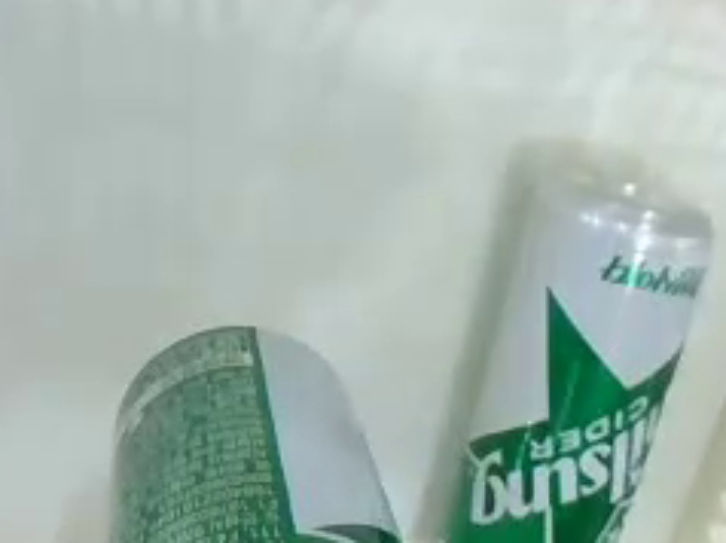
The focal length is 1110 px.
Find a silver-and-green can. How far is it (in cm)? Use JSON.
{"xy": [611, 266], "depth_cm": 27.1}
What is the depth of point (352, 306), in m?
0.32
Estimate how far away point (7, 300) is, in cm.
31.3
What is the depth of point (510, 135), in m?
0.30
